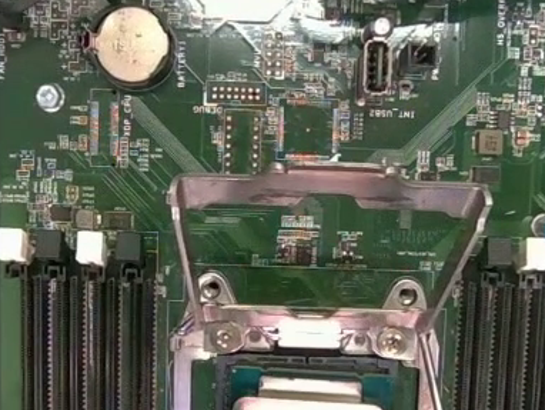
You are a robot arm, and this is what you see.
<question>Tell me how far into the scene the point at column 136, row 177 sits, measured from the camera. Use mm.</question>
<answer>about 163 mm</answer>
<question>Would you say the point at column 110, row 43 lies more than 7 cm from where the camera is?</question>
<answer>yep</answer>
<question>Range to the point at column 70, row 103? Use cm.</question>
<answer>about 16.3 cm</answer>
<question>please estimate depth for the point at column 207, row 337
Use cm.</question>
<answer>about 15.7 cm</answer>
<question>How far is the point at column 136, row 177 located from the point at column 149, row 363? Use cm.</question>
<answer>about 5.4 cm</answer>
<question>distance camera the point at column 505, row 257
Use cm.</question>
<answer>about 14.5 cm</answer>
